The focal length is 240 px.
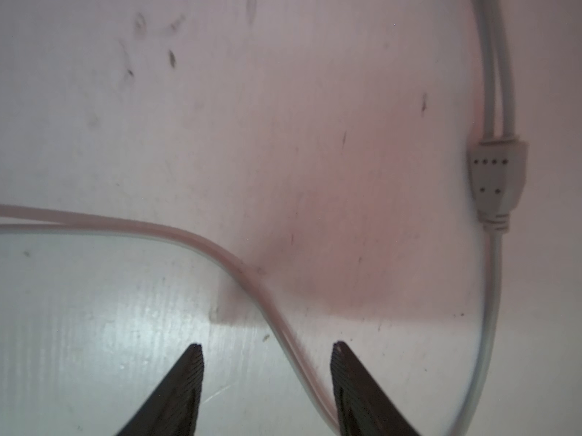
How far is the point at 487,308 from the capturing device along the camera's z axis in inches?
4.74

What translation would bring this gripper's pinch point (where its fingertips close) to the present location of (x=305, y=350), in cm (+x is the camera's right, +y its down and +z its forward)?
(1.7, 0.7, 2.1)

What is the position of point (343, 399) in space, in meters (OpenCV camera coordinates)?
(0.018, 0.060, 0.089)

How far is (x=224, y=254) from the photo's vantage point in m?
0.102

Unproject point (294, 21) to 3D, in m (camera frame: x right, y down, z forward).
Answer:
(0.001, -0.067, 0.089)

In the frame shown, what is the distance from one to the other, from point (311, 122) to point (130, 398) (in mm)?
144

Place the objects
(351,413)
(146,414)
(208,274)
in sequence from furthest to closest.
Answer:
(208,274)
(351,413)
(146,414)

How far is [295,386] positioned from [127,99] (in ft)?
0.451

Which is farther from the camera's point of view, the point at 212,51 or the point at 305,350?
the point at 305,350

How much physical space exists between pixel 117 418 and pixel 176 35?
163 mm

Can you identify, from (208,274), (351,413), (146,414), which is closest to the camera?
(146,414)

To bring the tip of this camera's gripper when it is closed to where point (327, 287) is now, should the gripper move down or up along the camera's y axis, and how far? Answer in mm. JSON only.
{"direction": "up", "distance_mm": 21}

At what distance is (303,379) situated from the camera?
11.8cm

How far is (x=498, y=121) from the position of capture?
0.104 m

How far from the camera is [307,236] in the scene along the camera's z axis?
0.343ft

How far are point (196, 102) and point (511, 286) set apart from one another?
15.4 centimetres

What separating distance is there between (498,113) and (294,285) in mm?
103

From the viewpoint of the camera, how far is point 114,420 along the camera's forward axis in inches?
4.39

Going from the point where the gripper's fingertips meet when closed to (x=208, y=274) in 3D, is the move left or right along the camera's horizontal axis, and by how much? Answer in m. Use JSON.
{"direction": "left", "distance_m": 0.025}

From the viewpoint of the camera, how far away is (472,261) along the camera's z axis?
115 millimetres

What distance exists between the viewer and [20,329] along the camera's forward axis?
0.323 ft

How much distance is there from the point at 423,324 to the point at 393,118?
0.087 meters

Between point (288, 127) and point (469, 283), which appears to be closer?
point (288, 127)

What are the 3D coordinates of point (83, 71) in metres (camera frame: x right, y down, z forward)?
(-0.078, -0.051, 0.084)

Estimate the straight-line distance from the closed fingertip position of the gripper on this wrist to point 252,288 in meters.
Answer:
0.025

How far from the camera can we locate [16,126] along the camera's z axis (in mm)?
84
